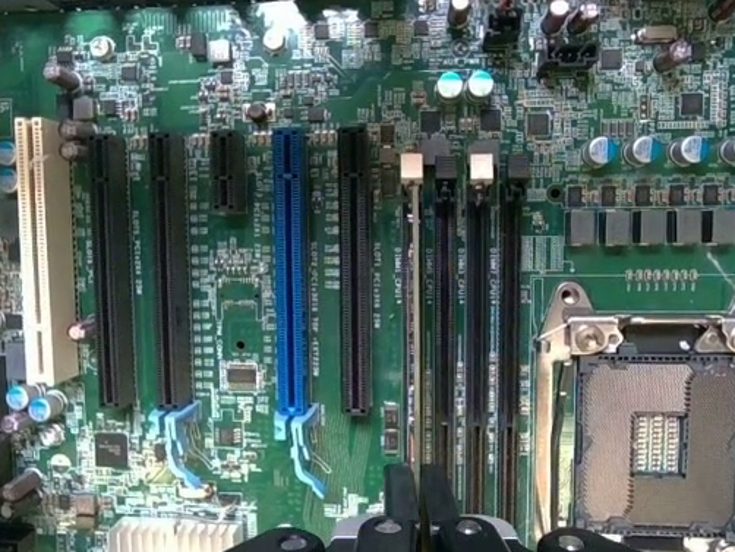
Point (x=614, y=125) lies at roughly 17.6cm from the camera.
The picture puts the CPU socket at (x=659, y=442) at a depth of 18.2cm.
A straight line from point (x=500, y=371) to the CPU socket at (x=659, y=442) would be 5.5cm long.
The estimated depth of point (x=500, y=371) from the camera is 18.5cm.
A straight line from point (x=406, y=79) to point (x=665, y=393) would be 12.8cm long.
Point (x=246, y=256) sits 19.2cm from the camera.
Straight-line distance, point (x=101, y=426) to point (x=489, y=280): 14.2cm.
